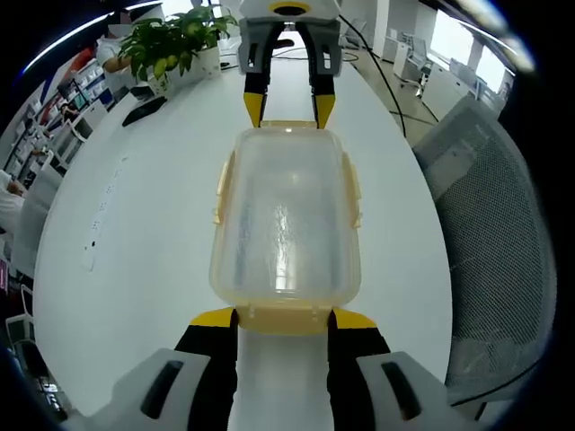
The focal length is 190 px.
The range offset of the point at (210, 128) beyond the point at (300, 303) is 7.9 inches.
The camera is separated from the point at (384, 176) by 9.8 inches.
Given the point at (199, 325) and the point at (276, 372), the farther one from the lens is the point at (276, 372).
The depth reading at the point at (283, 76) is 16.2 inches.
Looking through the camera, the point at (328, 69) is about 5.4 inches away.
